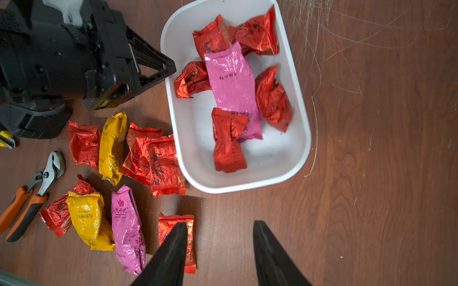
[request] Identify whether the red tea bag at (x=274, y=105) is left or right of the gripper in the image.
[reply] right
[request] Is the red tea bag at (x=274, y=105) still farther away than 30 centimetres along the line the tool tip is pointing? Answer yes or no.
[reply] no
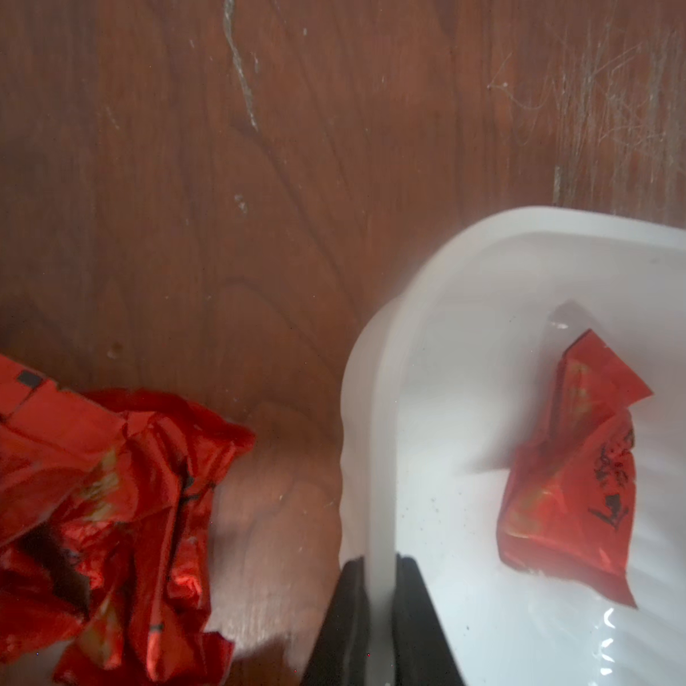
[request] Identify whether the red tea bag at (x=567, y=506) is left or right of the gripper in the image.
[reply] right
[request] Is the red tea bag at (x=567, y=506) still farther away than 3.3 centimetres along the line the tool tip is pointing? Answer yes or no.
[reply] yes
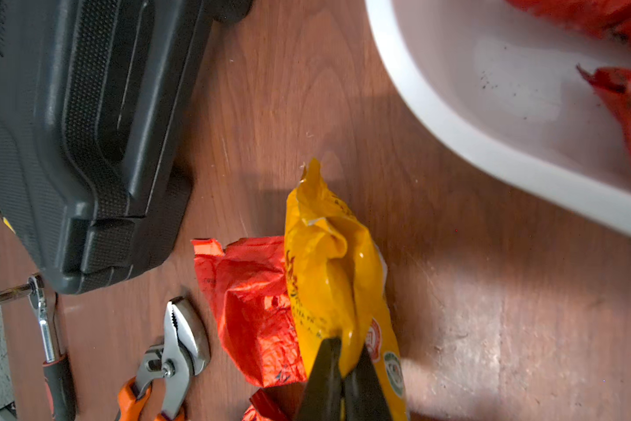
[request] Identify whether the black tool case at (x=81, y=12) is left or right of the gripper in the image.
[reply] left
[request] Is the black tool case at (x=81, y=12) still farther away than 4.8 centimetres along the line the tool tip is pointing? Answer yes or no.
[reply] yes
